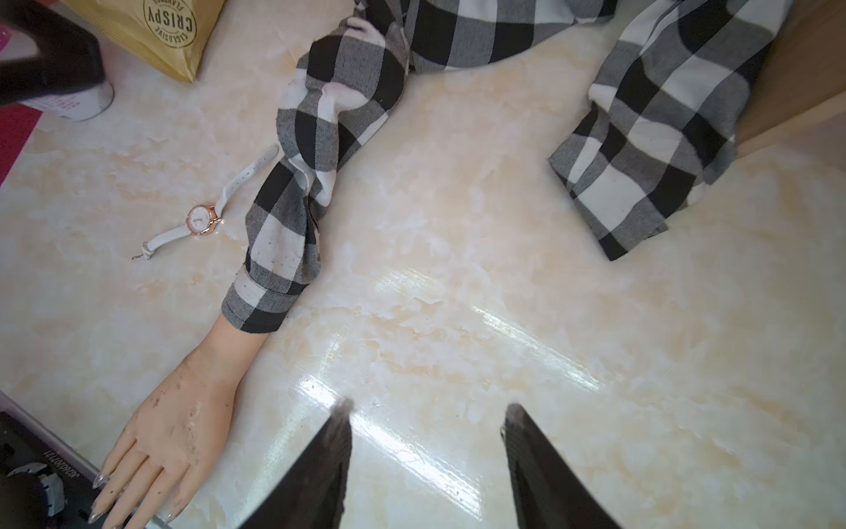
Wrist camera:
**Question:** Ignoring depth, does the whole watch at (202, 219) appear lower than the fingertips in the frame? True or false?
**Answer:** False.

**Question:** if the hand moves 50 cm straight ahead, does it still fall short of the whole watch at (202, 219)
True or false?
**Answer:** False.

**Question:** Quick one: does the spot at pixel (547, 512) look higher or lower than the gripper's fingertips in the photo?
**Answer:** Lower.

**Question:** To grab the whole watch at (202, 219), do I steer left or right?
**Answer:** left

